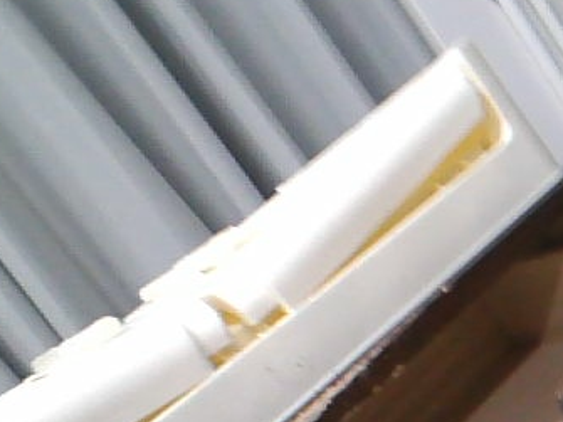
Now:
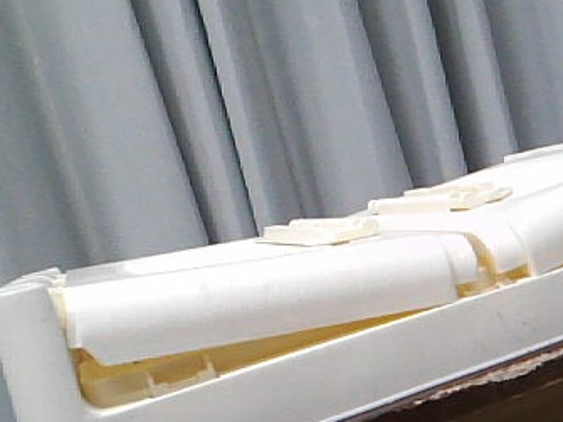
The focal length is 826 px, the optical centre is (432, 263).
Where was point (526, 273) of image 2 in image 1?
[284, 312]
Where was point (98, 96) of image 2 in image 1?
out of view
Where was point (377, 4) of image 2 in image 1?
[107, 77]
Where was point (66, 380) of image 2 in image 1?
out of view
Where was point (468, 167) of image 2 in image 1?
hidden
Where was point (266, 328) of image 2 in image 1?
out of view
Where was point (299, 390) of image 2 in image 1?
out of view
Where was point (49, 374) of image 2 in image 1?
out of view
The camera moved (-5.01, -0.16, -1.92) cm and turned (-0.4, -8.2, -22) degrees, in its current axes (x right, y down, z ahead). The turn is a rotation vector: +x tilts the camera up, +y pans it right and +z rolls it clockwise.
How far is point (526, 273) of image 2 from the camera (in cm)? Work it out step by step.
In image 1: (284, 312)
Lens distortion: small
Without the rotation = (284, 312) rotated by (0.4, 8.2, 22) degrees = (395, 270)
Shift in x = 395 − 526 = -131 px
Pixels from centre = 395 − 432 = -37 px
Depth = (focal length × move right − pixels from centre × move ahead) / shift = (826 × (-5.01) − (-37) × (-1.92)) / (-131) = (-4138.26 − 71.04) / (-131) = -4209.3 / (-131) = 32.1 cm
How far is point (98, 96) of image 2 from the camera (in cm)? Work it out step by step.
In image 1: out of view, so can't triangulate
Depth by eye ≈ 73.2 cm
